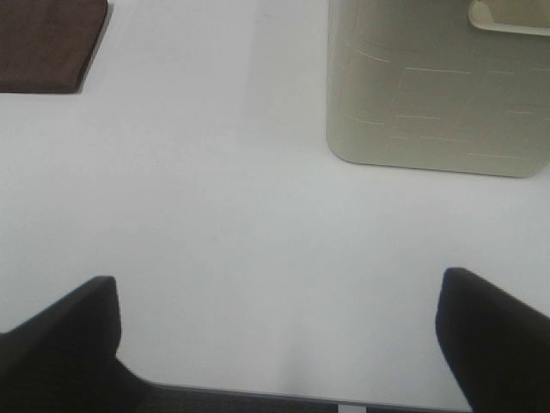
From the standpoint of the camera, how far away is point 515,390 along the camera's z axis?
0.087 meters

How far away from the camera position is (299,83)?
0.485 m

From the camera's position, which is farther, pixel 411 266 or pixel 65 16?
pixel 65 16

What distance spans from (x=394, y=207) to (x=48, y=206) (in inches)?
12.29

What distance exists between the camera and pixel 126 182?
0.404 m

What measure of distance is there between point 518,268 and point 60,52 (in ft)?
1.685

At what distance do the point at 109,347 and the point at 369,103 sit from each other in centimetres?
28.4

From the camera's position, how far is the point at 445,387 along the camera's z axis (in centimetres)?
31.2

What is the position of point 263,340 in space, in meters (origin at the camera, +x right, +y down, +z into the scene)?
(-0.009, 0.112, 0.326)

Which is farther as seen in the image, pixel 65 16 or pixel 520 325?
pixel 65 16

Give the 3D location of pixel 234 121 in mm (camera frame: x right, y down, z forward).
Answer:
(-43, -73, 451)

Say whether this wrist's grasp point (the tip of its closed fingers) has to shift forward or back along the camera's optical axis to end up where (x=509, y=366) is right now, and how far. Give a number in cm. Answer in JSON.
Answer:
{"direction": "back", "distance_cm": 3.1}

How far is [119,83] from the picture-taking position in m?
0.477

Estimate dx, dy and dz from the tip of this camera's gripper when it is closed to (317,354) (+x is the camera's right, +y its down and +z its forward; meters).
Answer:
(0.031, 0.090, 0.201)

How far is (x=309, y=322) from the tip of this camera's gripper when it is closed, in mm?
228

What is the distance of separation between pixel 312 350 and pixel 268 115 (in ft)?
0.796

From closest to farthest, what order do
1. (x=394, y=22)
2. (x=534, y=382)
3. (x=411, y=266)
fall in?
(x=534, y=382) < (x=394, y=22) < (x=411, y=266)

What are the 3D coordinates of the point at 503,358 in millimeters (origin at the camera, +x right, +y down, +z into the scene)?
(48, 35, 91)

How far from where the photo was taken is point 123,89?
18.58 inches

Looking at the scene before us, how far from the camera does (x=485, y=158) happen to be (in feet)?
1.281

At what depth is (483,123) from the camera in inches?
13.78

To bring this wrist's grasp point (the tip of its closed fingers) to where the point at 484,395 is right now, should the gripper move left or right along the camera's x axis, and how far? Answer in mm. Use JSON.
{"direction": "right", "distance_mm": 47}

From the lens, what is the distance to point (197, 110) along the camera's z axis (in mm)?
458

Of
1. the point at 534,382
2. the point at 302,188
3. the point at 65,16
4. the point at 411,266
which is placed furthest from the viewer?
the point at 65,16

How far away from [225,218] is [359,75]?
16.7cm

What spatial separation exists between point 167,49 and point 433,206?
0.347m

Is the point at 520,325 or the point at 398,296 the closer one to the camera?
the point at 520,325
